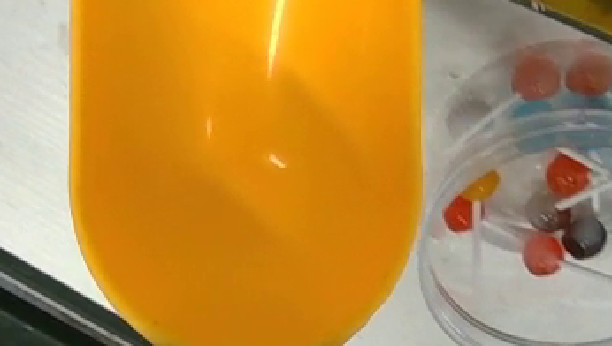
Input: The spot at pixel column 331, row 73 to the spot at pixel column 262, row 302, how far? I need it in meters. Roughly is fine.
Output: 0.04 m
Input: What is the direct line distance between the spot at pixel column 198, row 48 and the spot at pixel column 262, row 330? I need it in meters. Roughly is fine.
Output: 0.05 m
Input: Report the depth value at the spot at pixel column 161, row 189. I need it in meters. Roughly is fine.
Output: 0.12 m
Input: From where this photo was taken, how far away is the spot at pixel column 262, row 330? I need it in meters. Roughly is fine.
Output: 0.12 m
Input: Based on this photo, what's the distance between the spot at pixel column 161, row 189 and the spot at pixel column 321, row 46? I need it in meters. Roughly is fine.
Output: 0.03 m
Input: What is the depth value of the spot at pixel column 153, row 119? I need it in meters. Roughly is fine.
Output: 0.12 m
